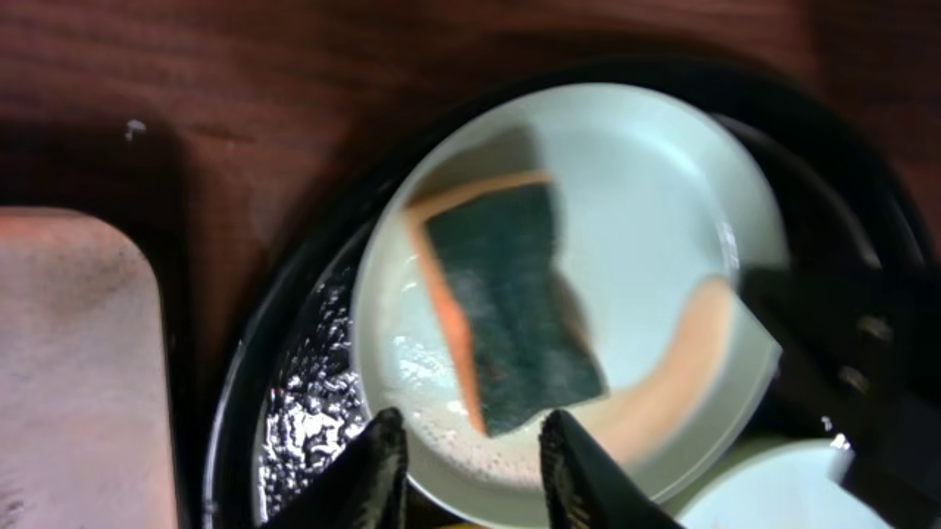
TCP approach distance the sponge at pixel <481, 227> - 0.088 m
